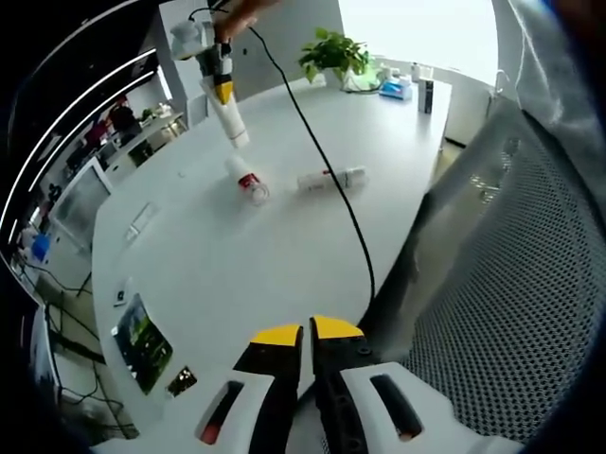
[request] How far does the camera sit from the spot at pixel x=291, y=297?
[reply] Around 9.0 inches
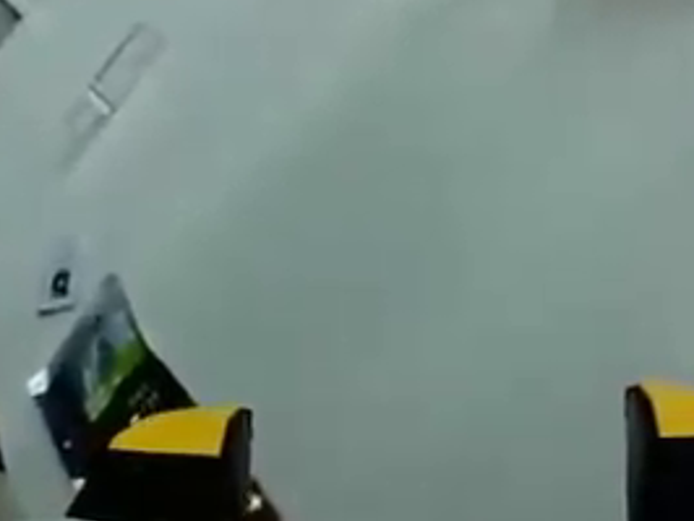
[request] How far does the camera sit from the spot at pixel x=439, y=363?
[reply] Around 9.0 inches
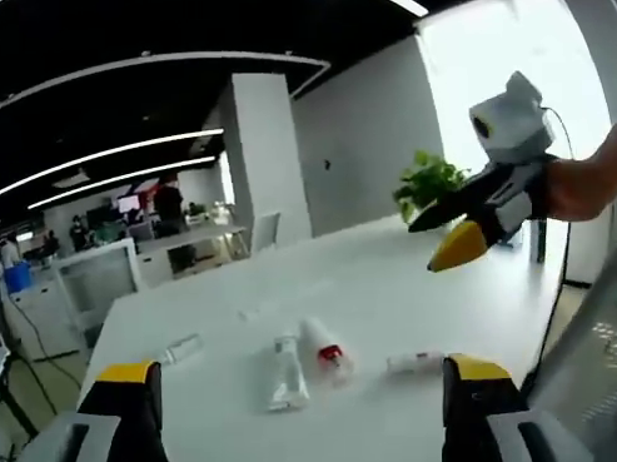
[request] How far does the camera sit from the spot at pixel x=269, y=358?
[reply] Around 17.2 inches
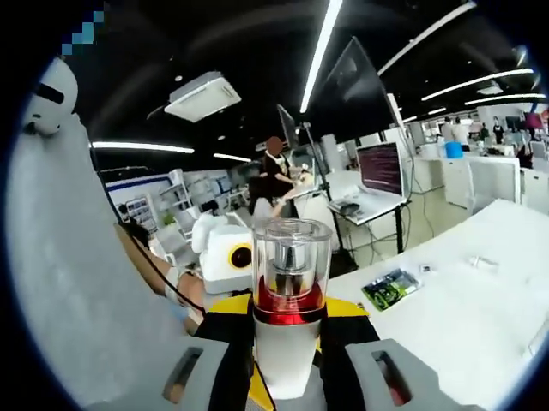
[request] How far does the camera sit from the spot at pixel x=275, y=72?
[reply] Around 90.3 inches
